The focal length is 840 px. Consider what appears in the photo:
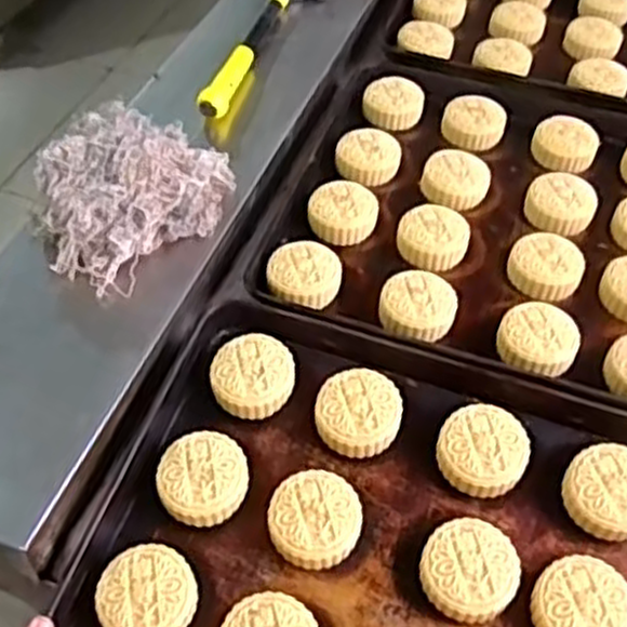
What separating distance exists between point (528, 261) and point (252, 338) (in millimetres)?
276

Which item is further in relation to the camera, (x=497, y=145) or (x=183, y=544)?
(x=497, y=145)

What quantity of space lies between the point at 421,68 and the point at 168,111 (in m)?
0.315

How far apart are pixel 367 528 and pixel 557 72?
679mm

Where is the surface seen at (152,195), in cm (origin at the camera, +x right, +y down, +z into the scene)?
(-14.4, -10.6, 74.5)

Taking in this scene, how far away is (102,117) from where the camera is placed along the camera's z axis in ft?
2.670

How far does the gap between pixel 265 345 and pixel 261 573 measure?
0.584 ft

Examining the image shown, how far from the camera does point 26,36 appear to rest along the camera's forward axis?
255.7 centimetres

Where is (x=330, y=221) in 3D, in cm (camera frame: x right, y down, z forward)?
(1.6, -9.0, 81.1)

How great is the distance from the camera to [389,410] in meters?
0.655

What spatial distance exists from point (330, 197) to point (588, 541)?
0.391 meters

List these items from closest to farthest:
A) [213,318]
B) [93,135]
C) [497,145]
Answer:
[213,318] < [93,135] < [497,145]

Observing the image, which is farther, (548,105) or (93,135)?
(548,105)

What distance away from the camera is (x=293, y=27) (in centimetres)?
103.0

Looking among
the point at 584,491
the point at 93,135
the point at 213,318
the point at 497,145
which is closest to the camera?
the point at 584,491

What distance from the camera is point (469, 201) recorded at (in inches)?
33.61

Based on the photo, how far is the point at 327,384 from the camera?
0.669m

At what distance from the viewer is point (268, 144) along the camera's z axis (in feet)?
2.841

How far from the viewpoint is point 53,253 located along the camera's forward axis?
73.7 cm

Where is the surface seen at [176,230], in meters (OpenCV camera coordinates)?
(-0.124, -0.075, 0.755)

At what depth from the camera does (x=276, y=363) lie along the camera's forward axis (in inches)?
26.73

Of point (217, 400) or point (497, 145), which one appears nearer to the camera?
point (217, 400)

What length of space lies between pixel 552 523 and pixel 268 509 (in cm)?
21.4
